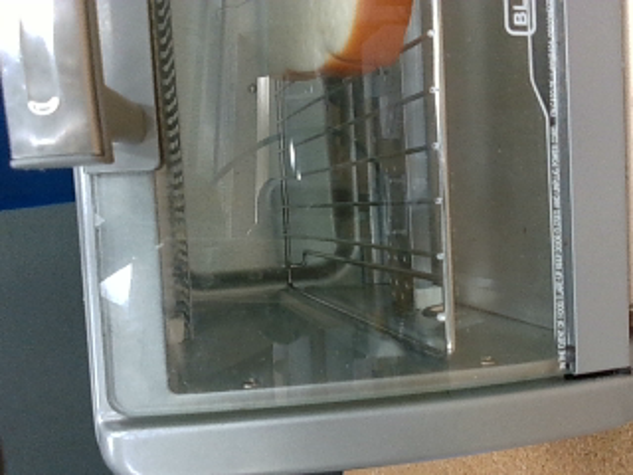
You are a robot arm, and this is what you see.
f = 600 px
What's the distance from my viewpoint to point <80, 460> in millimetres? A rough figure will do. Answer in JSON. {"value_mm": 608}
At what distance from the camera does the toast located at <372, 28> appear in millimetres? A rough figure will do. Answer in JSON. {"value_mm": 207}
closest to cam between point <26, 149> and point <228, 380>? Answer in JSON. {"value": "point <26, 149>"}
